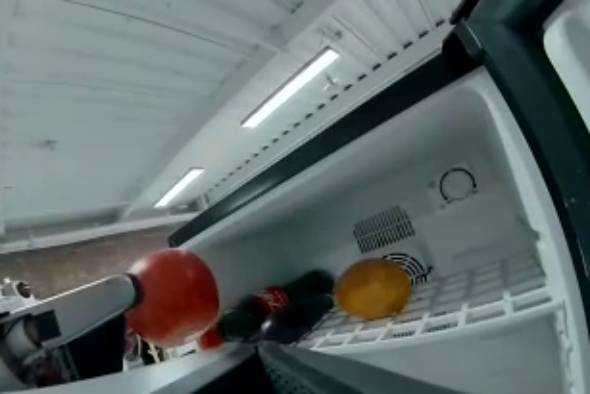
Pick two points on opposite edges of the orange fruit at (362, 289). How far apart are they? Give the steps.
True span ≈ 7.8 cm
Opposite edges: (335, 289), (412, 289)
Span in the image = 412 − 335 = 77 px
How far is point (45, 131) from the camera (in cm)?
218.9
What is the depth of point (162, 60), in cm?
209.0
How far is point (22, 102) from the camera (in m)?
1.79
